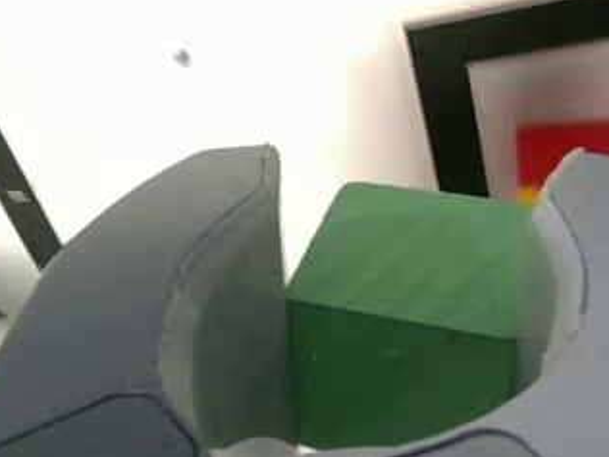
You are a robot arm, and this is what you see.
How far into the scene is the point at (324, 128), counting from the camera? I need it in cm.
About 27.5 cm
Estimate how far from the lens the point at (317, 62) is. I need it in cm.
About 26.1 cm
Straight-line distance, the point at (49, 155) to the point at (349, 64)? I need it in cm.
About 13.3 cm
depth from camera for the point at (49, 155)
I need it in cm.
About 30.8 cm
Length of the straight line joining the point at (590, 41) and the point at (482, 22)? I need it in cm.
About 3.4 cm
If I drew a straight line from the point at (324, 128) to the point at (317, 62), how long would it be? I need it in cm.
About 2.5 cm
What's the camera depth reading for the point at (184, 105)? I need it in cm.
About 28.2 cm
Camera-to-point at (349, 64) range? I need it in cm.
About 25.9 cm
